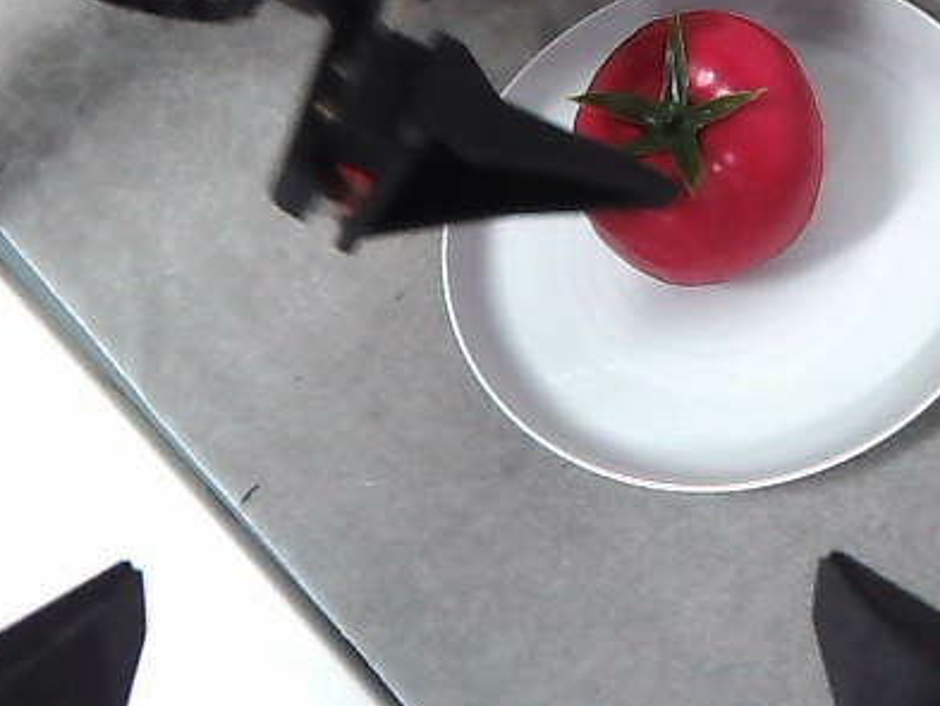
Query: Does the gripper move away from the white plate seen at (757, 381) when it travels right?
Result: No.
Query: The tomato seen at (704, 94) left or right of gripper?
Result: Right.
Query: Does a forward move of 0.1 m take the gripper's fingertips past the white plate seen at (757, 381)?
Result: No.
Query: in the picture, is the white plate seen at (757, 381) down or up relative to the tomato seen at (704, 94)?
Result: Down.
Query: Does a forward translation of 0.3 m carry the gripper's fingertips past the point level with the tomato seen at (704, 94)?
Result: Yes.
